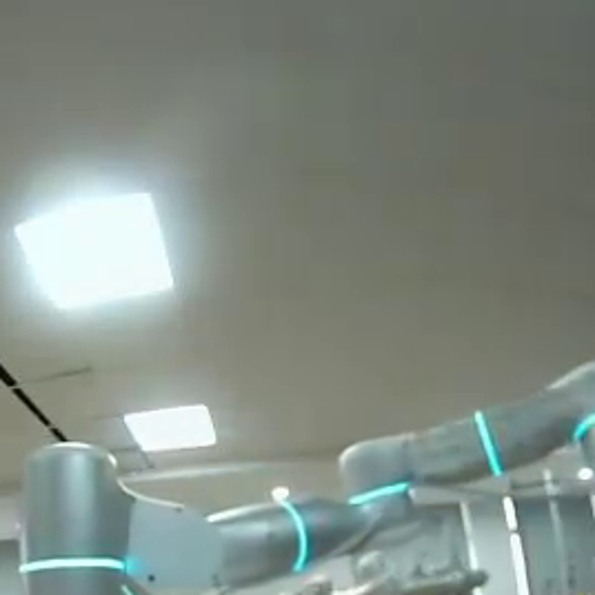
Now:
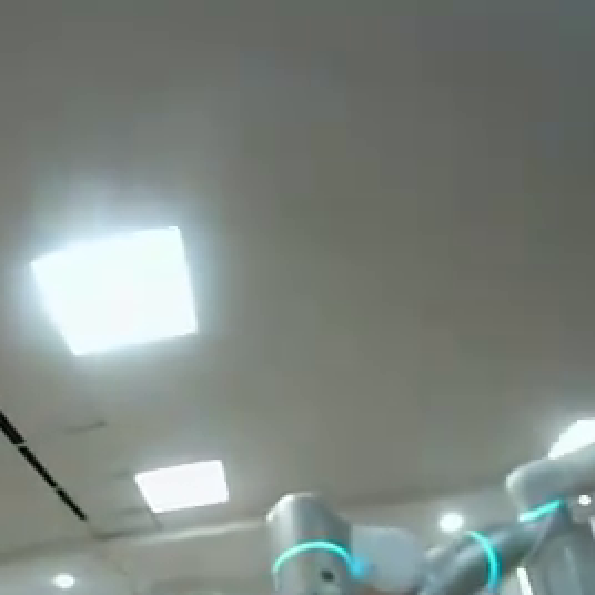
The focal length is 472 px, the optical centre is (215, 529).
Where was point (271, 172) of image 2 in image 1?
[239, 141]
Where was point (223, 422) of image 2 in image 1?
[206, 371]
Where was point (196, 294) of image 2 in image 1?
[173, 256]
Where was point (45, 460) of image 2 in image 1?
[38, 401]
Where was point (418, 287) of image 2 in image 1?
[397, 252]
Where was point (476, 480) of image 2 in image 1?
hidden
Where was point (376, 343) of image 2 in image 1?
[356, 303]
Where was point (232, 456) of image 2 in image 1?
[218, 403]
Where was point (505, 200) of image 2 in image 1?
[488, 171]
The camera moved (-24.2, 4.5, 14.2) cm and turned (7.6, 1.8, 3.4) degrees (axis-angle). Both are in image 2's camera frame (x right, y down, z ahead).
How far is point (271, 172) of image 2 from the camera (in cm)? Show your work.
Match in image 1: (239, 141)
Lens distortion: too large to triangulate
Estimated depth ≈ 135.3 cm
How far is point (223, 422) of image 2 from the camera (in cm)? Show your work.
Match in image 1: (206, 371)
Lens distortion: too large to triangulate
Estimated depth ≈ 280.2 cm
